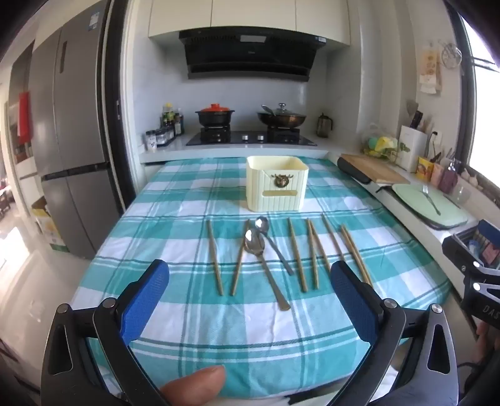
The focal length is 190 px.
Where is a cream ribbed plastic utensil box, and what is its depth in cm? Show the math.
Pixel: (277, 181)
Edge pixels: (246, 183), (306, 183)
Span in the image = 306 - 246 = 60 px
Physical span ≈ 16.3 cm
Distance from the camera = focal length × physical span / span in the image = 190 × 16.3 / 60 = 51.6 cm
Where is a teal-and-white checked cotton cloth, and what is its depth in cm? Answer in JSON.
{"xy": [271, 351], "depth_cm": 21.6}
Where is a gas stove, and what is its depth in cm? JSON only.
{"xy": [209, 136], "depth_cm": 109.7}
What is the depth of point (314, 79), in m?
1.229
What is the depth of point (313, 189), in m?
0.666
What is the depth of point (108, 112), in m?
0.675
